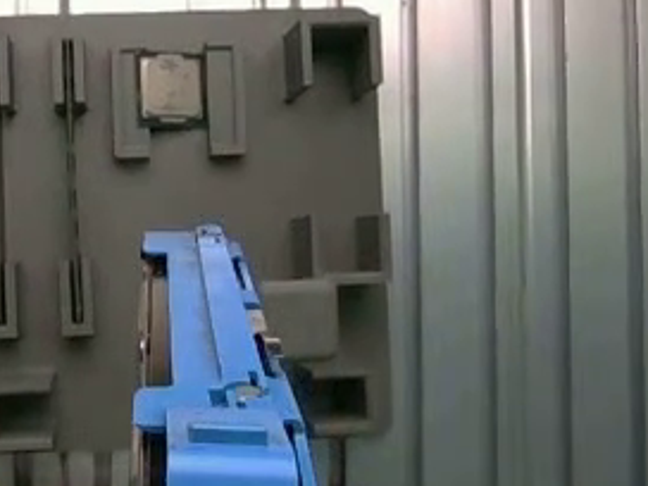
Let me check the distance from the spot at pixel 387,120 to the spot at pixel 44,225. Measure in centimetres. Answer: about 18.4 centimetres
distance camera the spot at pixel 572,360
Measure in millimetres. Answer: about 522 millimetres
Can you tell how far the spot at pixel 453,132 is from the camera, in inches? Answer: about 20.1 inches
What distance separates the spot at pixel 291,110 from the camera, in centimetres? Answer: about 48.0 centimetres
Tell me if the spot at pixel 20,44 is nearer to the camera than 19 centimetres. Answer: no
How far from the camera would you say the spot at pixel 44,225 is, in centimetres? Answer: about 44.7 centimetres
